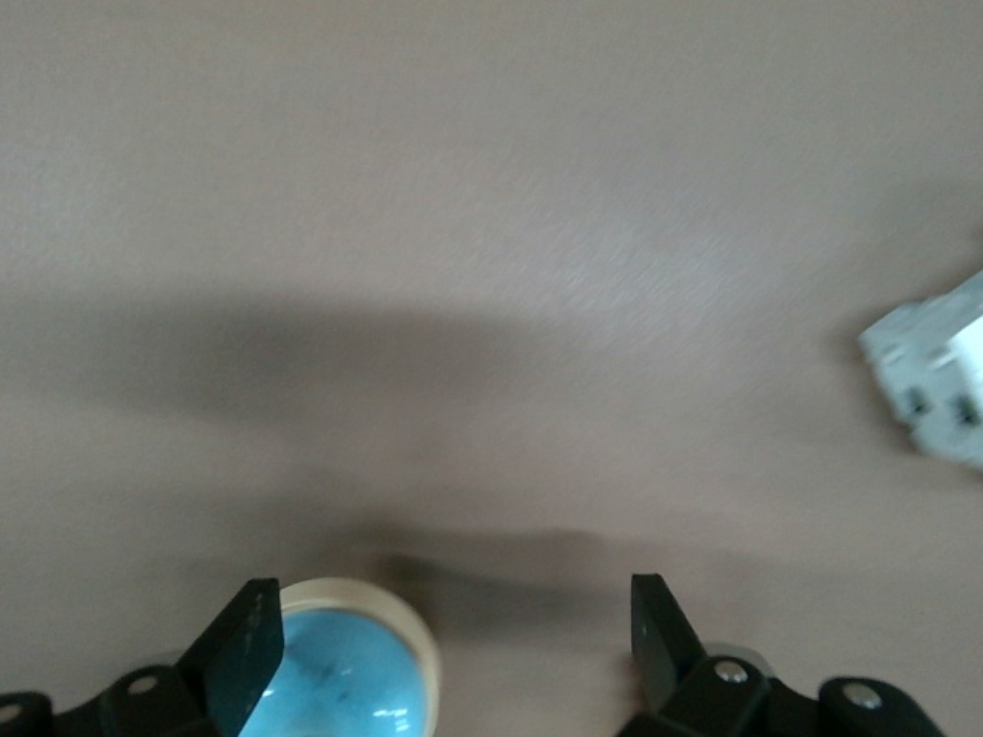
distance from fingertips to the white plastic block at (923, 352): 5 inches
